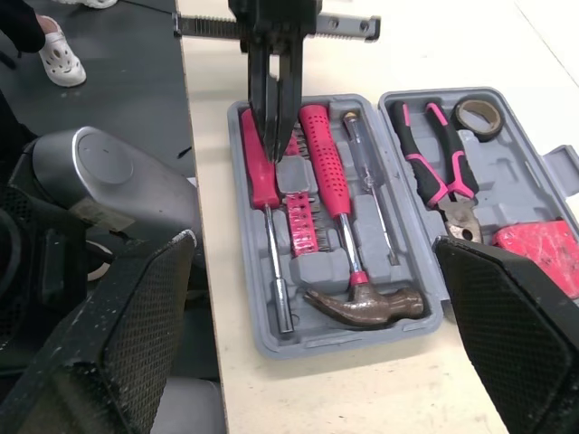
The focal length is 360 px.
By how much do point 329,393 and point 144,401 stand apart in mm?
174

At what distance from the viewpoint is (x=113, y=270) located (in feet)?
0.227

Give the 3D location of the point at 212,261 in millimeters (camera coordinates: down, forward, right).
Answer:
(30, 248, -55)

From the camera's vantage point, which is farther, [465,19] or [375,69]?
[465,19]

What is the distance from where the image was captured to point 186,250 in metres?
0.095

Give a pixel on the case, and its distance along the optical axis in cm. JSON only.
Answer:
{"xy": [380, 337], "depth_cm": 21.1}

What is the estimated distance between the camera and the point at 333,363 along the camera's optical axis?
22.4 cm

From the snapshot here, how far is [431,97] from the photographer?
307 millimetres

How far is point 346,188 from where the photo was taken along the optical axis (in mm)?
261

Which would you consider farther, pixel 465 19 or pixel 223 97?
pixel 465 19

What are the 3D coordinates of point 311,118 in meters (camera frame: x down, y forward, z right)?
(-0.081, 0.285, 0.017)

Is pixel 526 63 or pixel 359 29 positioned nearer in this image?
pixel 359 29

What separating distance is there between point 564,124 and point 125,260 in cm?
40.9

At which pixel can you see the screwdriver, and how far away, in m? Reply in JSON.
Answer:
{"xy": [261, 181], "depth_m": 0.251}

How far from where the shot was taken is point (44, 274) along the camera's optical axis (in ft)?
0.803

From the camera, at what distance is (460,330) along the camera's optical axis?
88 millimetres

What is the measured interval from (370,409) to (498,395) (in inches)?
6.38

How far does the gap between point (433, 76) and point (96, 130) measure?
1.102ft

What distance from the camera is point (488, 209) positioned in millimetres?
266
